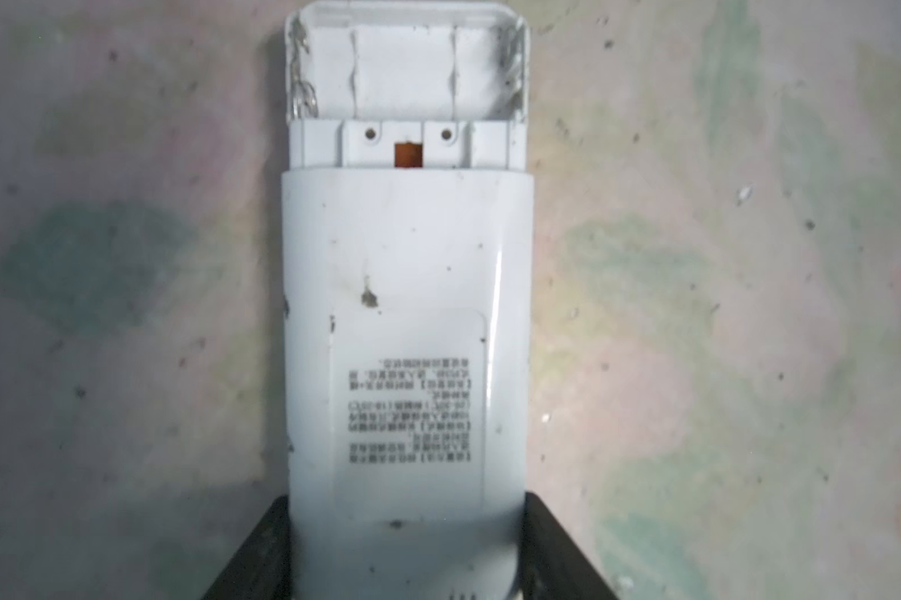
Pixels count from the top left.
Where in the image do you see the white remote control, and how far from the camera (in millimeters)? Answer: column 404, row 295, 78 mm
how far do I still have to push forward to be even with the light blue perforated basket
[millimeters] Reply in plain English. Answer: I can't answer that: there isn't a light blue perforated basket in the photo.
